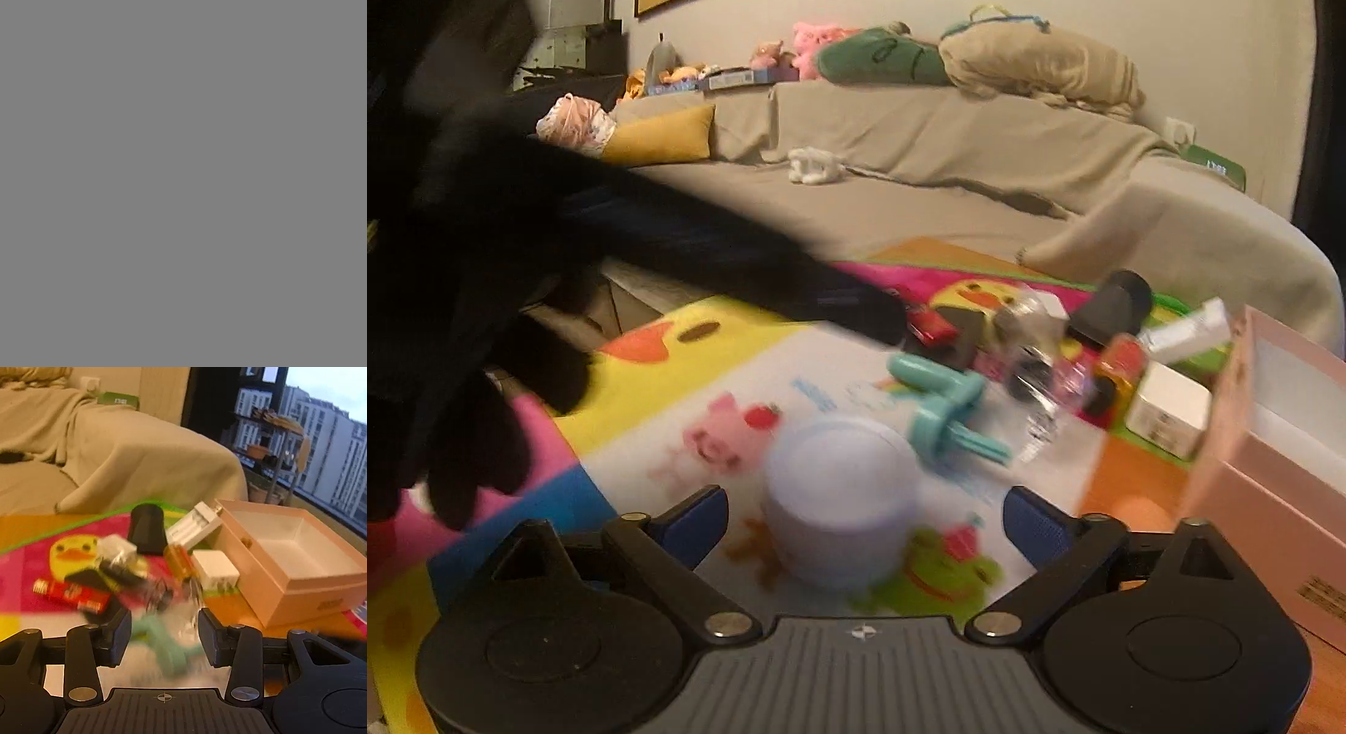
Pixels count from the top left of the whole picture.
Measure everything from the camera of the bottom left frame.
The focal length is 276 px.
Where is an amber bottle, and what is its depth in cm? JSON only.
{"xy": [181, 562], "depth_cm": 31.3}
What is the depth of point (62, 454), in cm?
85.6
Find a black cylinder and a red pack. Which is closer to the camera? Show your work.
Black cylinder: at (146, 529), depth ≈ 35.9 cm
Red pack: at (70, 593), depth ≈ 24.5 cm
Compare the depths: 24.5 < 35.9
Closer to the camera: red pack
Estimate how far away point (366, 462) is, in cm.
181.7
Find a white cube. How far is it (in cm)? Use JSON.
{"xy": [216, 572], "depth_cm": 31.5}
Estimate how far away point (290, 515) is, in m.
0.445
